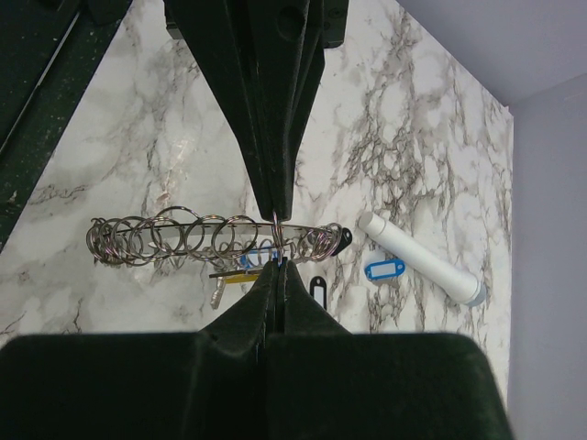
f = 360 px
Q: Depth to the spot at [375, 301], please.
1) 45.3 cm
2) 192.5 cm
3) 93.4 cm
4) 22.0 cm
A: 1) 45.3 cm
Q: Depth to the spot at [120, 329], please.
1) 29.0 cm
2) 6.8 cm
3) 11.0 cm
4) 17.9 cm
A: 1) 29.0 cm
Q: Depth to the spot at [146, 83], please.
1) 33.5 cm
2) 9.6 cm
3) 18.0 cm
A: 1) 33.5 cm
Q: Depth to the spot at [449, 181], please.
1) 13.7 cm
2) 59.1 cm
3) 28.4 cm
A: 2) 59.1 cm
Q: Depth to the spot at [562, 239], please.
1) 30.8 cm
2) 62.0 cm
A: 2) 62.0 cm
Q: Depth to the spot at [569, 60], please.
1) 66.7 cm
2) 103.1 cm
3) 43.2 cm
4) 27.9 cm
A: 1) 66.7 cm
